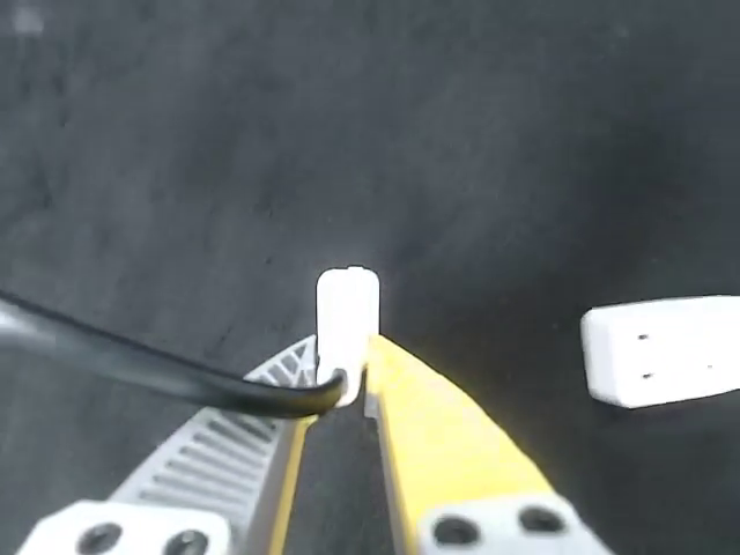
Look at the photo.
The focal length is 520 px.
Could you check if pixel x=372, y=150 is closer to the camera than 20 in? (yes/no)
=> yes
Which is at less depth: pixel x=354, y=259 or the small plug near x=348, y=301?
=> Looks like the small plug near x=348, y=301.
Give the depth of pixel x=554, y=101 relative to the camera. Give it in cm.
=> The camera is 17.6 cm from pixel x=554, y=101.
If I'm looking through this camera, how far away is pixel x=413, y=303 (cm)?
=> Around 17.3 cm.
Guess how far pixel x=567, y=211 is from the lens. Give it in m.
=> It's roughly 0.177 m from the lens.
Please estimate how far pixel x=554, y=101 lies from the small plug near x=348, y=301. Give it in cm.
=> It comes to 10.7 cm.
